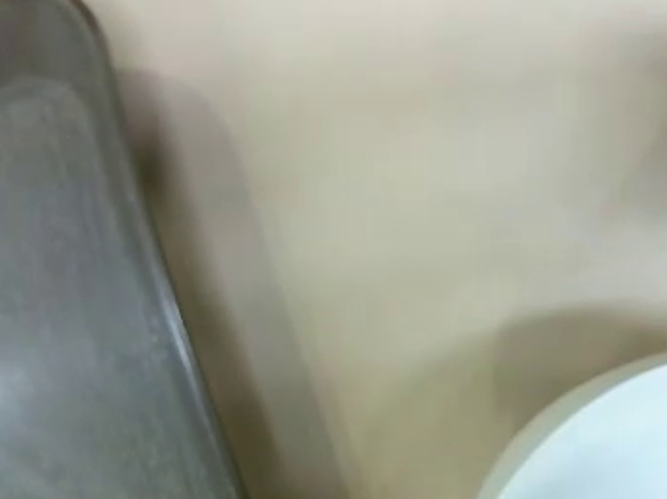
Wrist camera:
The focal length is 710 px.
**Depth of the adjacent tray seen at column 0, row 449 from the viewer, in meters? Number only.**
0.192

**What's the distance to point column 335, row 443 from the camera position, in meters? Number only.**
0.184

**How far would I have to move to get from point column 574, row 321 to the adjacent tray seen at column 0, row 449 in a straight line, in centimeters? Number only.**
17.0

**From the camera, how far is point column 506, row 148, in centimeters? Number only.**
17.2

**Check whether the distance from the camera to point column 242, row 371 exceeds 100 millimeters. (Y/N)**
Y

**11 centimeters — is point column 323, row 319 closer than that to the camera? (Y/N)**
N

